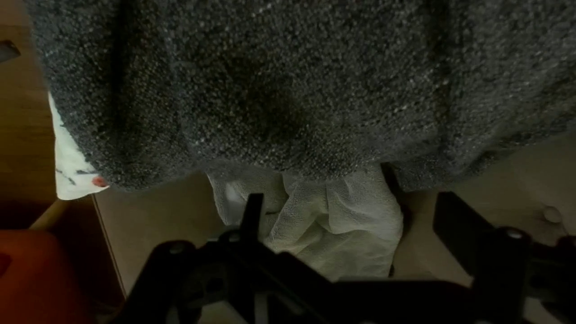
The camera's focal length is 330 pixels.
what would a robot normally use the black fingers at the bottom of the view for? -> gripping and picking things up
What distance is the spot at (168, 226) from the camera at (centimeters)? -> 58.2
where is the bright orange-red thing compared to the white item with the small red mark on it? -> the orange-red thing is below the white item, at the lower left of the view.
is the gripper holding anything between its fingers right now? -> no, nothing clearly gripped
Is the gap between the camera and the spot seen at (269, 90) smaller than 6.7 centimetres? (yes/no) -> No.
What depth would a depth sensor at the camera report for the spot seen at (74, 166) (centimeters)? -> 21.6
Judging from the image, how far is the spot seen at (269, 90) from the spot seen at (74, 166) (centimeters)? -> 14.7
